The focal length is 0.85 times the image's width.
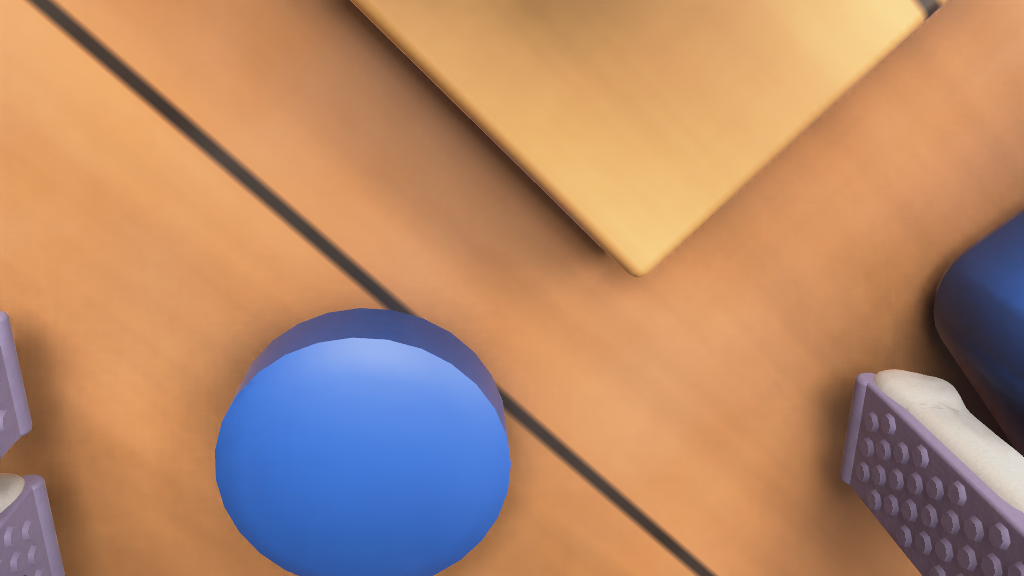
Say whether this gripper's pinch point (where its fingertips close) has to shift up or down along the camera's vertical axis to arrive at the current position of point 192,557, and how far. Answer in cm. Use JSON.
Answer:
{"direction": "down", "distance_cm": 2.3}

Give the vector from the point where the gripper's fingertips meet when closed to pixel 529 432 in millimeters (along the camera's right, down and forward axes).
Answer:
(11, 2, 12)

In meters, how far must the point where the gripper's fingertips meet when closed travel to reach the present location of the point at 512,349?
0.02

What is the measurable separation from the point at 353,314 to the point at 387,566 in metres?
0.04

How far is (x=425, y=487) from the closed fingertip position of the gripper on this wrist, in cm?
0.9

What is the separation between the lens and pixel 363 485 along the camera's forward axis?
0.13 meters

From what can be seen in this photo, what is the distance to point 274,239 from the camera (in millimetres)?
128

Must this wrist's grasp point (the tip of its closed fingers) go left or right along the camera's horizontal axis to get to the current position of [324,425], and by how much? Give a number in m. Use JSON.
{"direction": "left", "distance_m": 0.018}

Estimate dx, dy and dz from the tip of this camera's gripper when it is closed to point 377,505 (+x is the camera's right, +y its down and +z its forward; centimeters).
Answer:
(-1.2, 1.0, -0.1)

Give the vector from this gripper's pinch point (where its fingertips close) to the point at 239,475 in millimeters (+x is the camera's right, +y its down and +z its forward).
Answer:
(-31, 5, -4)

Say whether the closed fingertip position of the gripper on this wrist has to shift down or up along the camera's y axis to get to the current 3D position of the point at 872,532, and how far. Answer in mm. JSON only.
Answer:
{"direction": "down", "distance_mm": 21}

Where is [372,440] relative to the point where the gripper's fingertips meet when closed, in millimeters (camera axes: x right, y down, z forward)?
(-12, 0, -5)

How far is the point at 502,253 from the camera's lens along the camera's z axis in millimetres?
131

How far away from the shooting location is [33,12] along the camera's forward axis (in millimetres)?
115

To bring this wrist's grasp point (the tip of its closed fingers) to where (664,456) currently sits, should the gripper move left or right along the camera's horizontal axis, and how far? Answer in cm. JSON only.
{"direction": "right", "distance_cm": 3.4}

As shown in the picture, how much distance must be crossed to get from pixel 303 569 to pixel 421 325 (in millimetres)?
42

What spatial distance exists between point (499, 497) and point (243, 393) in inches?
1.62

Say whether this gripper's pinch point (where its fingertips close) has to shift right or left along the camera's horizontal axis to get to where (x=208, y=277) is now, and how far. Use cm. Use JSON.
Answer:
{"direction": "left", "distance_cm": 3.7}

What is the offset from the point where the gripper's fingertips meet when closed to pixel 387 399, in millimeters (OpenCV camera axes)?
(-9, -6, -7)

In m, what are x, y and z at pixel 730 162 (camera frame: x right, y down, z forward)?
(0.028, -0.016, 0.113)
